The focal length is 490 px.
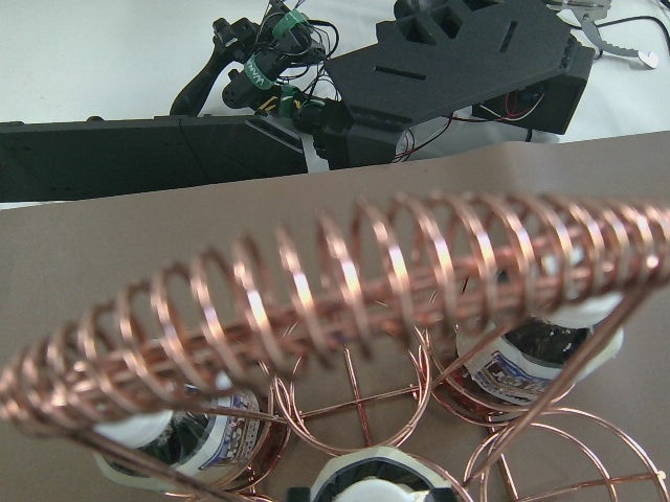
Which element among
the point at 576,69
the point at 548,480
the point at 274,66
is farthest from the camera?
the point at 274,66

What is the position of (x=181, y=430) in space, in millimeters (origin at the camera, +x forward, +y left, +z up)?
(187, 59, -68)

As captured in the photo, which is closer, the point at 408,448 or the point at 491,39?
the point at 408,448

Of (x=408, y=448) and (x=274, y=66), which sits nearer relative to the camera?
(x=408, y=448)

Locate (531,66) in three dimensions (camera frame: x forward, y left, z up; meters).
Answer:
(0.468, -0.188, 0.181)

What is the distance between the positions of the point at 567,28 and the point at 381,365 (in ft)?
1.28

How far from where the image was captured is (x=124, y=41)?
28.99 inches

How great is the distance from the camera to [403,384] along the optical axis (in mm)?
371

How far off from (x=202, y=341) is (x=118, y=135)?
1.493ft

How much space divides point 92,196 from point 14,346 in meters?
0.20

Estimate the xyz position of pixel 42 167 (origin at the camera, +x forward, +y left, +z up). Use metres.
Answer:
(0.505, 0.305, 0.090)

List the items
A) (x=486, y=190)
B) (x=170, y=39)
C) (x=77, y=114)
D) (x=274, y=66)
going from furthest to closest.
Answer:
(x=170, y=39) → (x=77, y=114) → (x=274, y=66) → (x=486, y=190)

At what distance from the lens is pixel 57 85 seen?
706 mm

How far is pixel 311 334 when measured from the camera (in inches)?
2.39

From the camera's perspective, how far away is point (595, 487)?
330 mm

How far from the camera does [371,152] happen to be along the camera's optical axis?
46.8 cm

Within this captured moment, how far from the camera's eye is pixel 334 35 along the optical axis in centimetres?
70.0

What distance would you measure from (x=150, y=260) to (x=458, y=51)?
0.36 metres

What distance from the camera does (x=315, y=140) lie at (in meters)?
0.54

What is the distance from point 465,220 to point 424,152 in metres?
0.53

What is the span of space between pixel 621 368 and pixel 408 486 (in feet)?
0.88

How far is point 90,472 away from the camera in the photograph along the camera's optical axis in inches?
14.08

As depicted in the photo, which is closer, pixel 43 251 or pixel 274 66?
pixel 43 251
